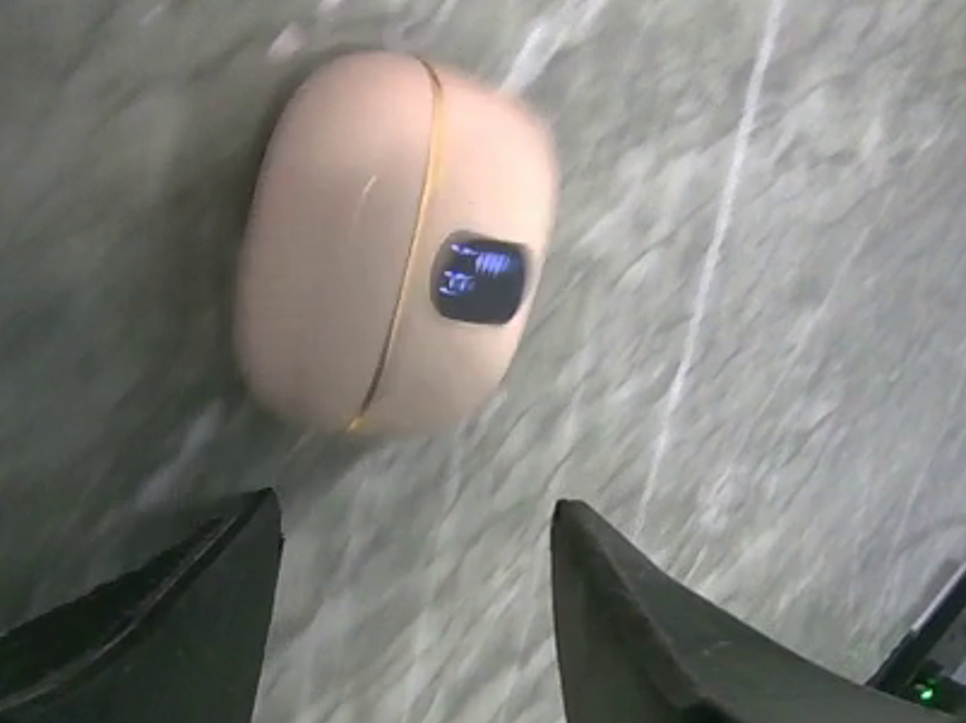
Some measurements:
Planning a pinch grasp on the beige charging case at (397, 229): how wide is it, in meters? about 0.040 m
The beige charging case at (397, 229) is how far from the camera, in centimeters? about 11.9 cm
